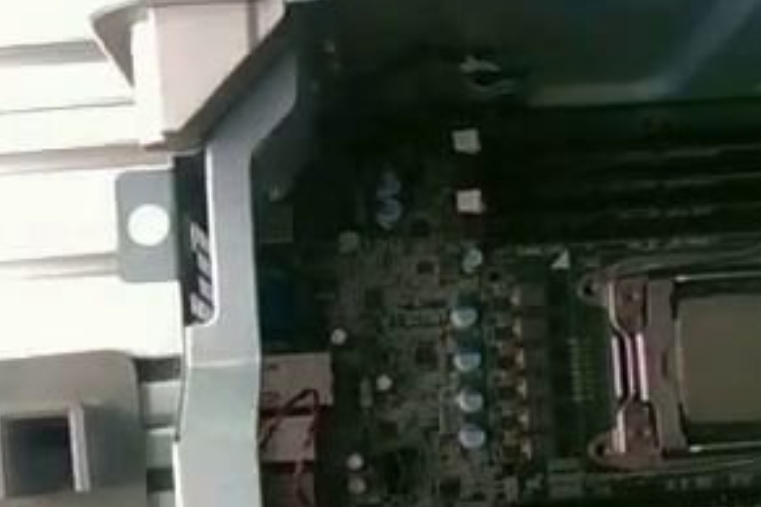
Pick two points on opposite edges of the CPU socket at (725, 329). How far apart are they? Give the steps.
True size ~ 7.2 cm
Edge pixels: (719, 252), (736, 461)
Apparent size = sqrt((736 - 719)**2 + (461 - 252)**2) = 210 px
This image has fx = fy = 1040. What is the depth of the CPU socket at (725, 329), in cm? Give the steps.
Depth = focal length * true size / apparent size = 1040 * 7.2 / 210 = 35.7 cm
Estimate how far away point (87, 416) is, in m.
0.336
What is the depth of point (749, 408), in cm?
35.3
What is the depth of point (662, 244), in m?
0.361
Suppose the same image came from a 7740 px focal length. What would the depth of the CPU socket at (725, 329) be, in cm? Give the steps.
Depth = focal length * true size / apparent size = 7740 * 7.2 / 210 = 265.4 cm
